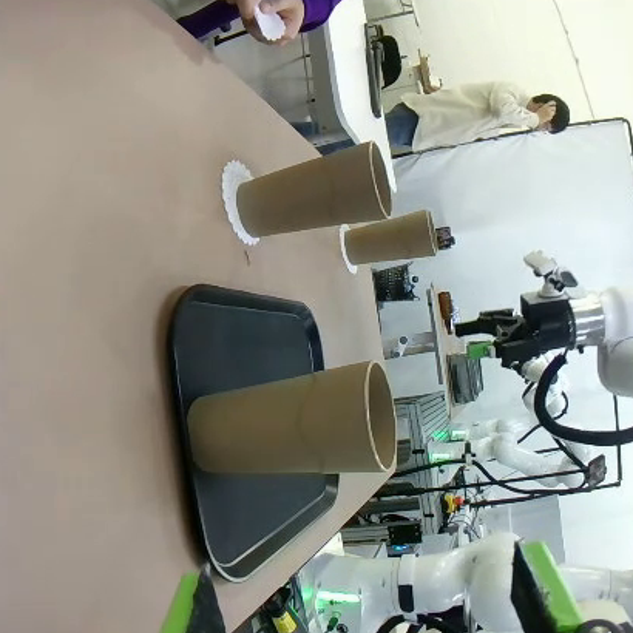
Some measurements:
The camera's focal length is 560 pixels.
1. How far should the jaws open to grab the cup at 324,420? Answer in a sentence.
To grasp the cup at 324,420, the gripper must open about 0.073 m.
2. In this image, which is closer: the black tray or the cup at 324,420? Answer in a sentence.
From the camera's viewpoint, the closer of the black tray and the cup at 324,420 is the cup.
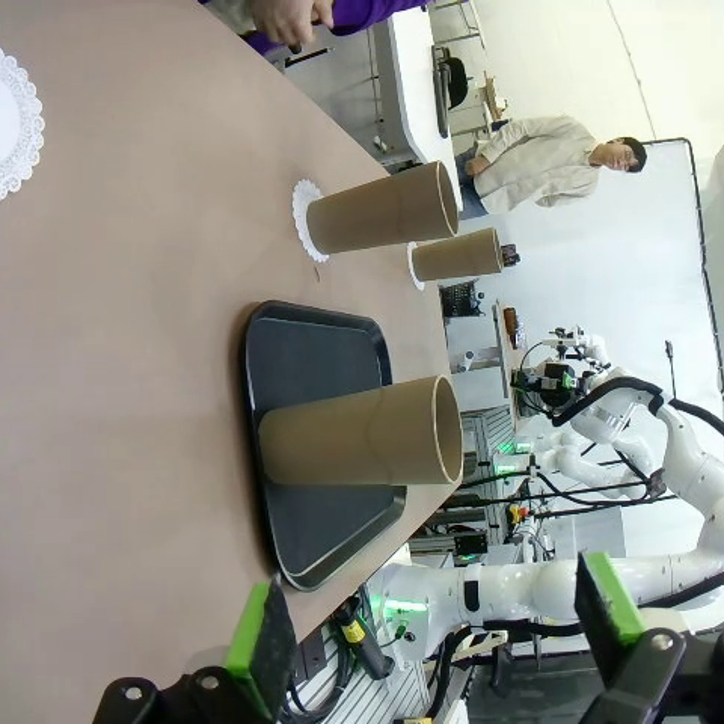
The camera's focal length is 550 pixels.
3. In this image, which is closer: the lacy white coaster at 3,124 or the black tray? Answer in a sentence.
From the camera's viewpoint, the closer of the lacy white coaster at 3,124 and the black tray is the lacy white coaster.
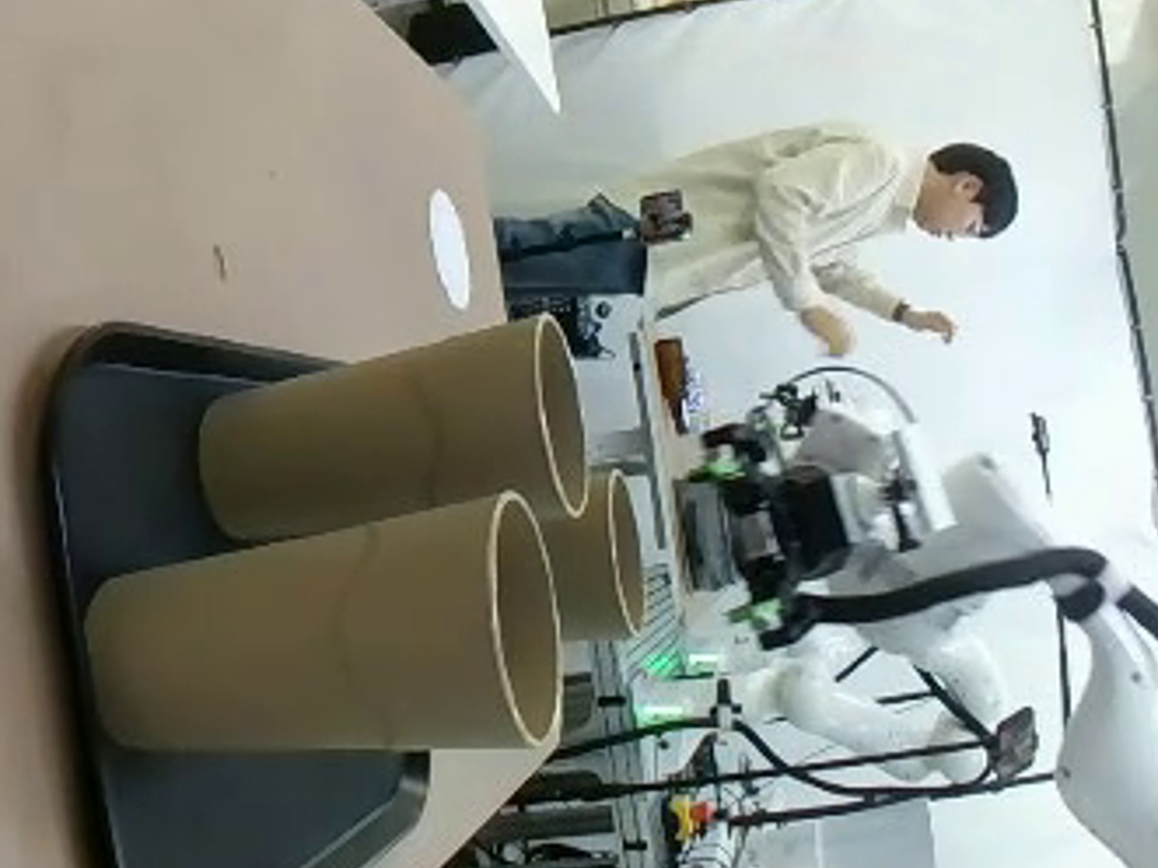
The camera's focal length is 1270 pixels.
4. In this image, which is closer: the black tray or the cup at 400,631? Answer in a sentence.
From the camera's viewpoint, the closer of the black tray and the cup at 400,631 is the cup.
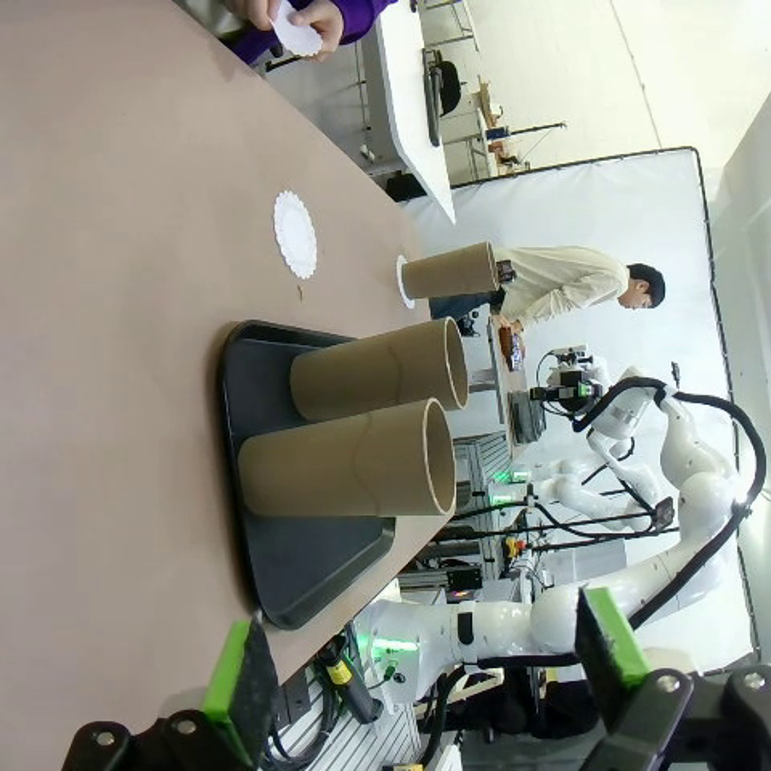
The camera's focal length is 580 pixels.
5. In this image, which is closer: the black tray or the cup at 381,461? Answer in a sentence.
From the camera's viewpoint, the closer of the black tray and the cup at 381,461 is the cup.
